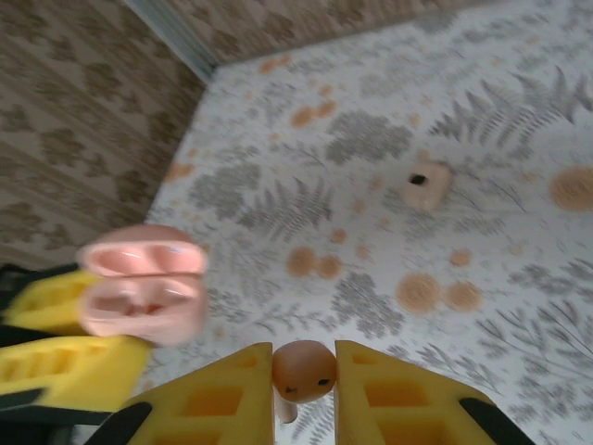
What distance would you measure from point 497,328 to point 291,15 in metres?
0.594

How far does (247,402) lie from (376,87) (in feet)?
1.671

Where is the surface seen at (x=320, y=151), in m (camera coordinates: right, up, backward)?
(0.029, 0.099, -0.510)

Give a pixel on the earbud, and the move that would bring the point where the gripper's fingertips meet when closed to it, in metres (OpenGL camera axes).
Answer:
(303, 372), offset (0.000, 0.001, 0.010)

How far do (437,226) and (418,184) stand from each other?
4.8 centimetres

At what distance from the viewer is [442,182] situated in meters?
0.374

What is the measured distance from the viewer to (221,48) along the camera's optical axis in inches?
30.48

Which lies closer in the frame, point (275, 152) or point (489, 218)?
point (489, 218)

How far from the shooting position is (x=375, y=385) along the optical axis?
7.1 centimetres

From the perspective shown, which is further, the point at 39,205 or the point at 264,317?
the point at 39,205

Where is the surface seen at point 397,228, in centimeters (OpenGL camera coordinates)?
(10.8, -0.7, -40.1)

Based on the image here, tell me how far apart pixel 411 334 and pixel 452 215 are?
5.06 inches

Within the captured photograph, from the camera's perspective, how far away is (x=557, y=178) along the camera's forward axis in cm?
33.8

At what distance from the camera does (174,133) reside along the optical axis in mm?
782

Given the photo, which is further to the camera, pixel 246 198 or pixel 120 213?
pixel 120 213

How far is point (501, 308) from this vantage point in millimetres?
317

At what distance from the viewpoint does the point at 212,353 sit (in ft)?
1.501

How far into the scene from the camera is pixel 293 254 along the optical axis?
0.459m
